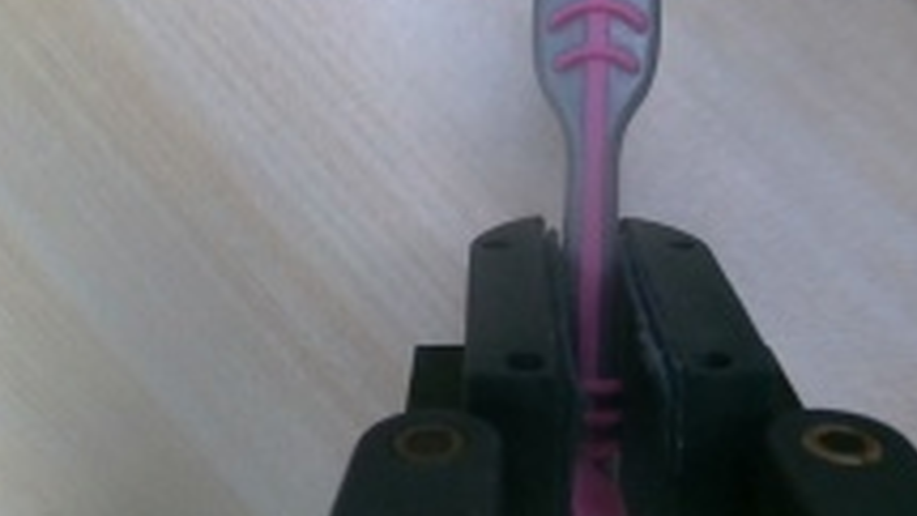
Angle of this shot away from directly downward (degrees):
6
